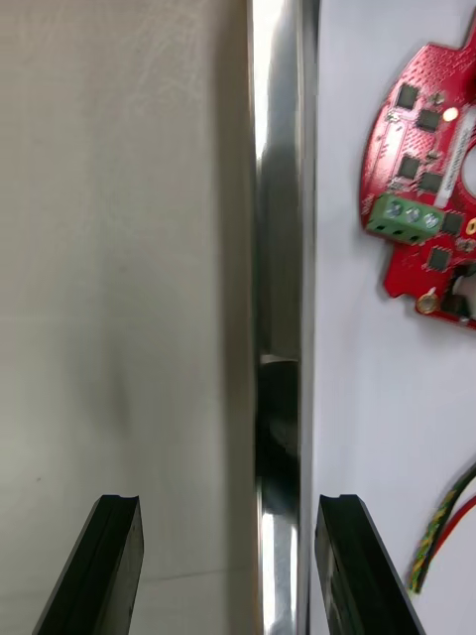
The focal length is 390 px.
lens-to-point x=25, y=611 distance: 13 cm
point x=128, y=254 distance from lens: 11 cm
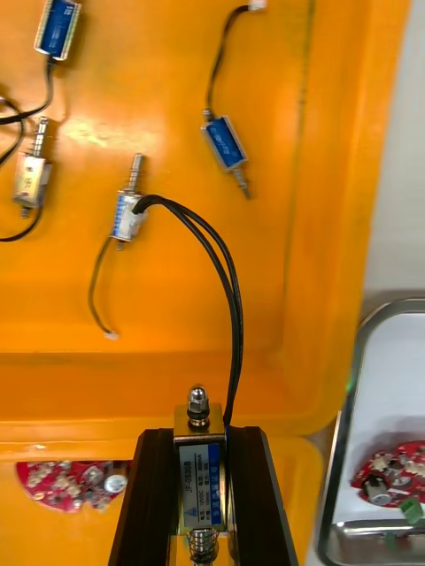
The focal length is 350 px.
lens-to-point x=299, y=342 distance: 22 cm
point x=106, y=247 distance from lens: 23 cm
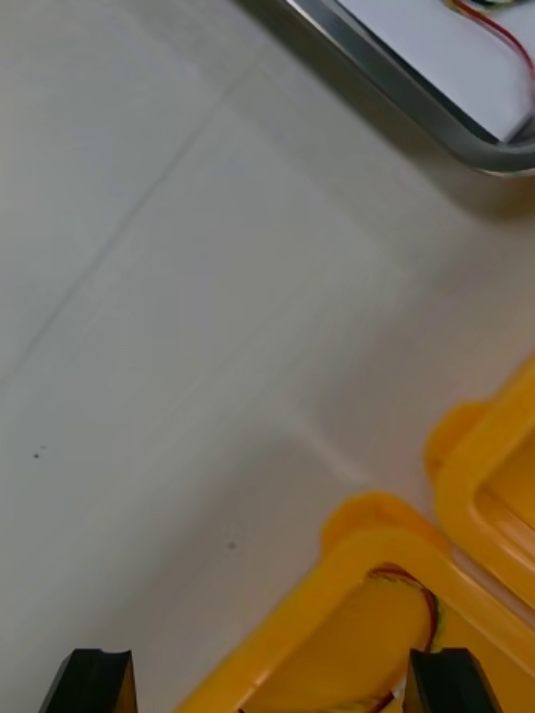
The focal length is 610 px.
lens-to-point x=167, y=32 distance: 28 cm
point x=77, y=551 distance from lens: 31 cm
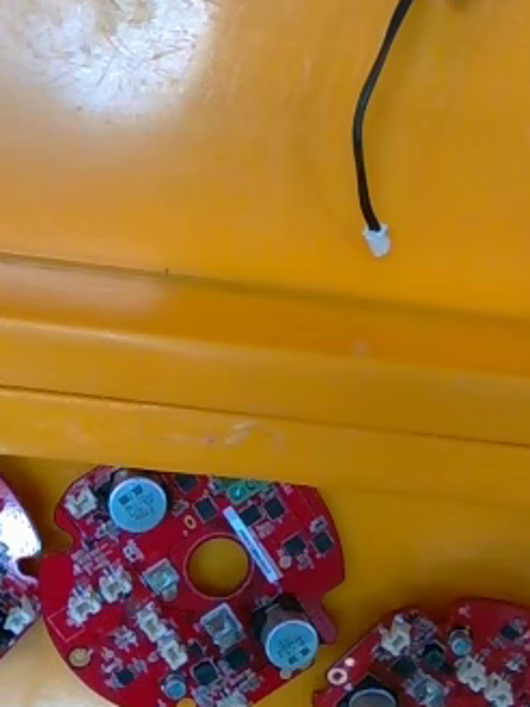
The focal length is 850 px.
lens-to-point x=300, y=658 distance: 24 cm
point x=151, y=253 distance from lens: 24 cm
